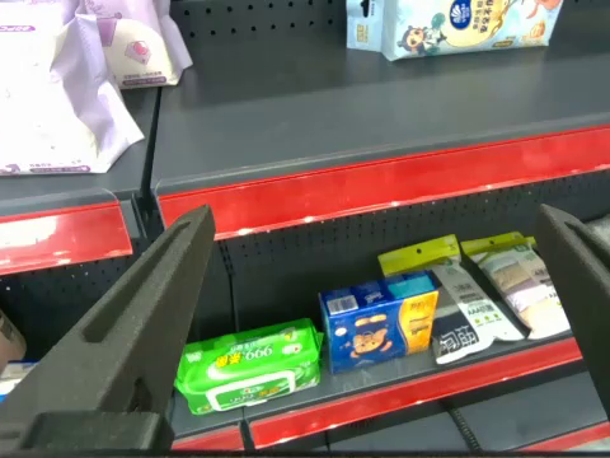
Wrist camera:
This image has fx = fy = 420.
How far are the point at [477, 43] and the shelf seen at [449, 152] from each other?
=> roughly 21.5 centimetres
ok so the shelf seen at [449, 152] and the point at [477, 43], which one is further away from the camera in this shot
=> That would be the point at [477, 43].
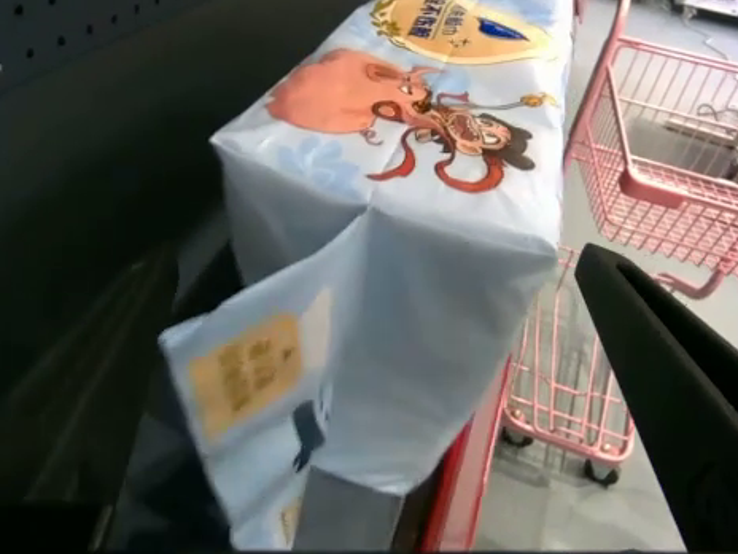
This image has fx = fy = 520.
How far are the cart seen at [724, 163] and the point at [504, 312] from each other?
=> roughly 247.5 centimetres
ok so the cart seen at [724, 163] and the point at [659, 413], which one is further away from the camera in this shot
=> That would be the cart seen at [724, 163].
